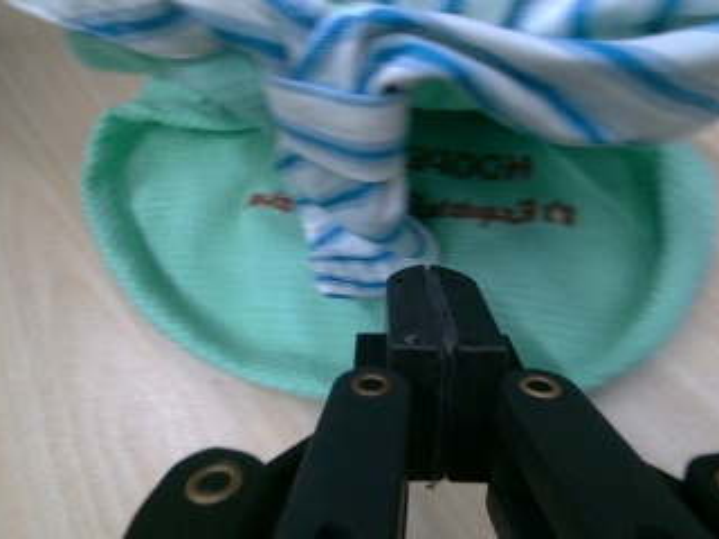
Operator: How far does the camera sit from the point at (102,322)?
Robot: 14.9cm.
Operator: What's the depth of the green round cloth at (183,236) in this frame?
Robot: 15.7cm.
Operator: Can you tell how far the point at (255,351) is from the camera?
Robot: 13.7cm.
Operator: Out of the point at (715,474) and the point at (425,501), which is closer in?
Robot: The point at (715,474).
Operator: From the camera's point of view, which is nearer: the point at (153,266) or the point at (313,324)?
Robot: The point at (313,324).
